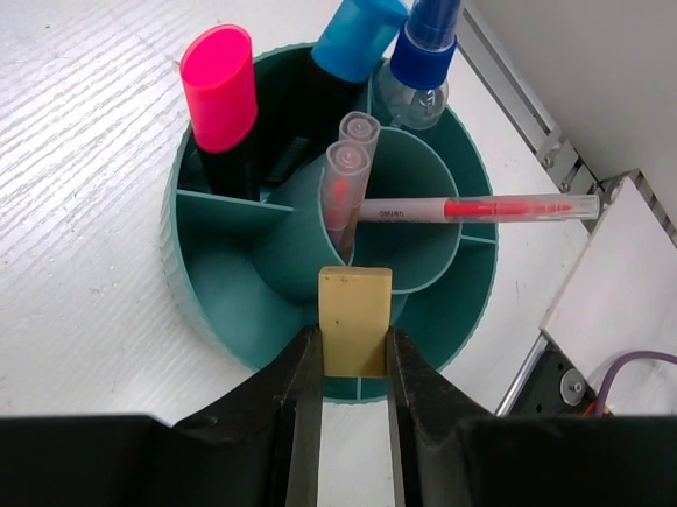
**Question:** If the blue-capped highlighter at x=357, y=36 were moved slightly leftward in the frame, would it get farther from the pink-capped highlighter at x=219, y=89 in the image?
**Answer:** No.

**Question:** Which side of the tan eraser is the inner side, facing the pink-capped highlighter at x=219, y=89, in the image, left or right?
**Answer:** Left.

